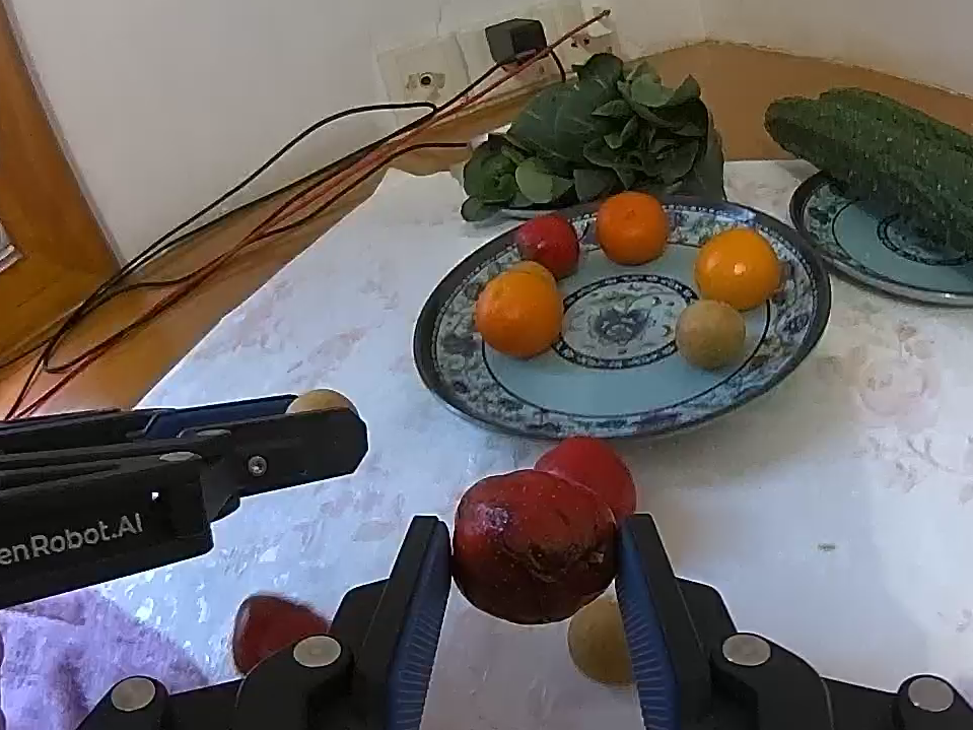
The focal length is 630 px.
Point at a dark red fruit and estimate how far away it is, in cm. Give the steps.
Pixel: (532, 549)
Opposite edges: (454, 547), (614, 547)
Span in the image = 614 − 454 = 160 px
Real span ≈ 3.0 cm
Distance from the camera = focal length × real span ÷ span in the image = 630 × 3.0 ÷ 160 = 11.8 cm
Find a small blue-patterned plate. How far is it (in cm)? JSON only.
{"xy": [616, 375], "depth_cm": 23.9}
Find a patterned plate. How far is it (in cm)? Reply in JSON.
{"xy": [881, 251], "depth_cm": 26.2}
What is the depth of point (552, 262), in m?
0.288
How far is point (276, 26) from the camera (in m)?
0.510
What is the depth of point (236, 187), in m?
0.553
